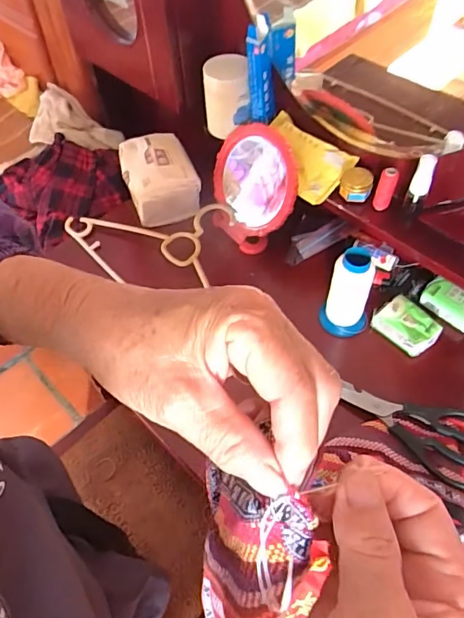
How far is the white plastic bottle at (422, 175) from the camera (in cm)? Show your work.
Endpoints: (431, 154), (413, 203)
True size ~ 6.0 cm
Size in the image = sqrt((431 - 413)**2 + (203 - 154)**2) = 52 px
Focal length ~ 470 px
Distance from the camera = focal length * true size / size in the image = 470 * 6.0 / 52 = 54.2 cm
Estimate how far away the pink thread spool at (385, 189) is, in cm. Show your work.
Endpoints: (392, 167), (377, 211)
True size ~ 5.7 cm
Size in the image = sqrt((392 - 377)**2 + (211 - 167)**2) = 46 px
Distance from the camera = focal length * true size / size in the image = 470 * 5.7 / 46 = 58.2 cm
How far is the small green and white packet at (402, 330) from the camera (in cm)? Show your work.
Endpoints: (381, 307), (432, 345)
True size ~ 8.0 cm
Size in the image = sqrt((432 - 381)**2 + (345 - 307)**2) = 64 px
Distance from the camera = focal length * true size / size in the image = 470 * 8.0 / 64 = 58.8 cm
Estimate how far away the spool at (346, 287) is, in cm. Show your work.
Endpoints: (355, 246), (338, 337)
True size ~ 11.3 cm
Size in the image = sqrt((355 - 338)**2 + (337 - 246)**2) = 93 px
Distance from the camera = focal length * true size / size in the image = 470 * 11.3 / 93 = 57.1 cm
